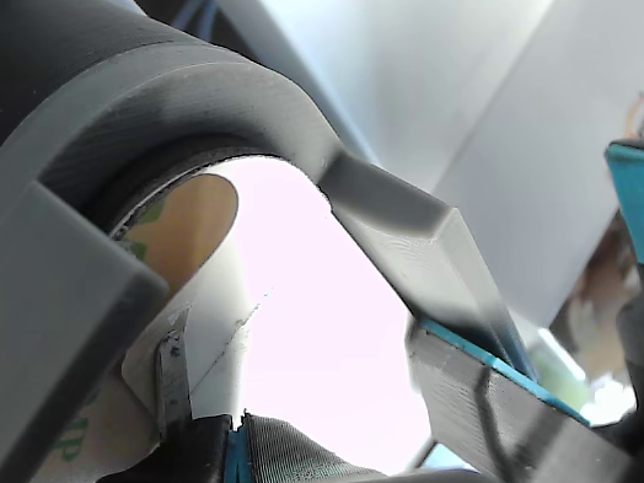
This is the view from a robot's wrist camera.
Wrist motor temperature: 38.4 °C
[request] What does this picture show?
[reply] A close-up view past grey gripper parts with teal edges, with a very bright white area in the middle, a tan piece with green print at the left, and a blurry background.
[request] Can you tell me which is farther away, point (607, 116) or the tape at (184, 231)? Answer in JSON.
[reply] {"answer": "point (607, 116)"}
[request] How far are point (27, 183) and the tape at (184, 231) from each other? Answer in cm. Answer in JSON.
[reply] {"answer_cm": 2.1}
[request] I'd like the distance from the camera to point (586, 64). Answer in cm. Answer in JSON.
[reply] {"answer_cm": 34.7}
[request] Between point (594, 14) and point (586, 64), what's the distance? Answer in cm. Answer in JSON.
[reply] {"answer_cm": 2.9}
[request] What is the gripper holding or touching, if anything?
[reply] It's not clear from this view.
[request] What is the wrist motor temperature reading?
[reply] 38.4 °C
